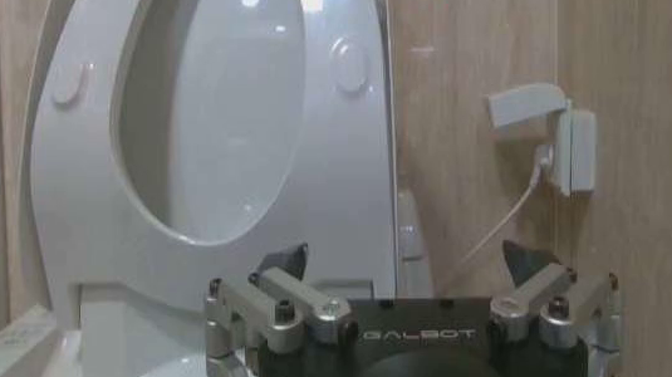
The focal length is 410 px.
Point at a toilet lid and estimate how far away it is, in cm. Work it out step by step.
Pixel: (210, 133)
Opposite edges: (34, 82), (385, 57)
Apparent span = sqrt((385 - 34)**2 + (82 - 57)**2) = 352 px
Physical span ~ 37.8 cm
Depth = focal length * physical span / apparent span = 410 * 37.8 / 352 = 44.0 cm
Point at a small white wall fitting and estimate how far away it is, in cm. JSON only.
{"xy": [540, 99], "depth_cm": 62.8}
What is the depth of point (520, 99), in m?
0.630
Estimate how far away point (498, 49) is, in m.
0.758
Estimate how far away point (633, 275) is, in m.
0.520
